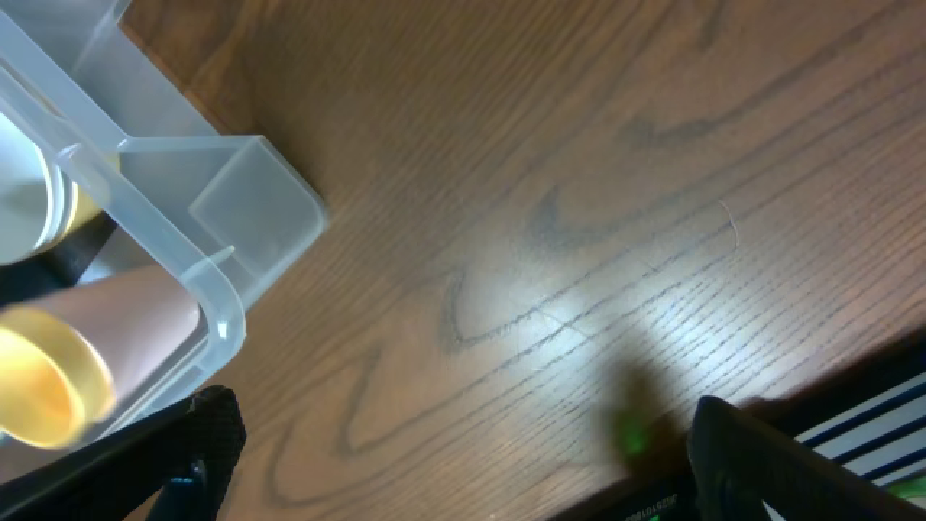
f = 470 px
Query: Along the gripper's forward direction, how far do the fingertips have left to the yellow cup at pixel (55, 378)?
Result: 4.2 inches
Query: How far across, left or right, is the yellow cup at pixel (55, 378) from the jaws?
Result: Left: 7.7 inches
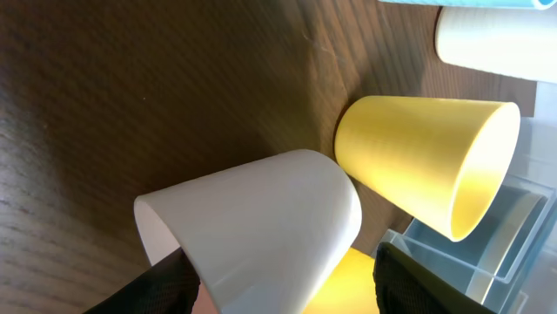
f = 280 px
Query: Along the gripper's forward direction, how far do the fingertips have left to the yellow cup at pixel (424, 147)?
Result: 2.1 inches
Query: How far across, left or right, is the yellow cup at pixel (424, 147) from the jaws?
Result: Right: 2.8 inches
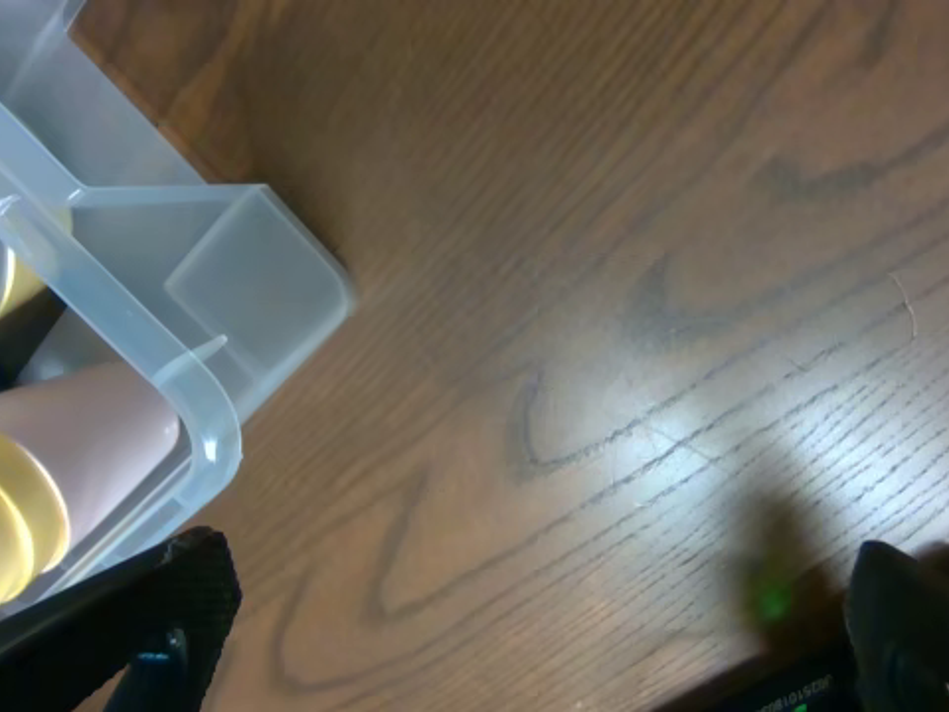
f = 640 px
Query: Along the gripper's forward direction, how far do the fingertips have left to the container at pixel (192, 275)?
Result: 8.6 inches
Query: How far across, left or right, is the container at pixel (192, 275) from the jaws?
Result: Left: 6.4 inches
